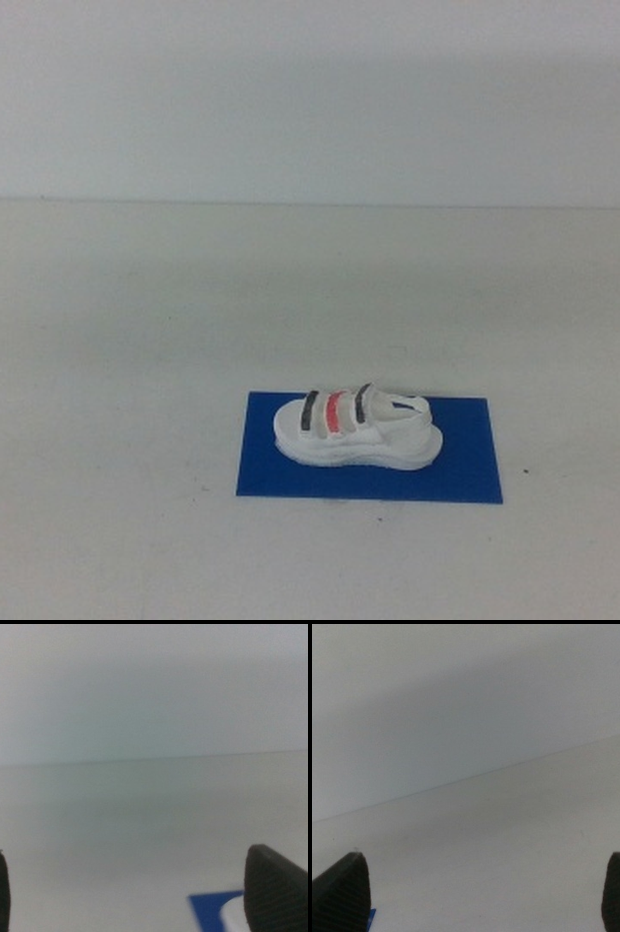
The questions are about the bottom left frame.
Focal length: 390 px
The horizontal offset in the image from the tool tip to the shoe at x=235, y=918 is 11.3 centimeters to the right.
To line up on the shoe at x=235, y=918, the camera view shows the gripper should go down.
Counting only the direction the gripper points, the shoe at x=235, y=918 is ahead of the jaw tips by 19.7 centimeters.
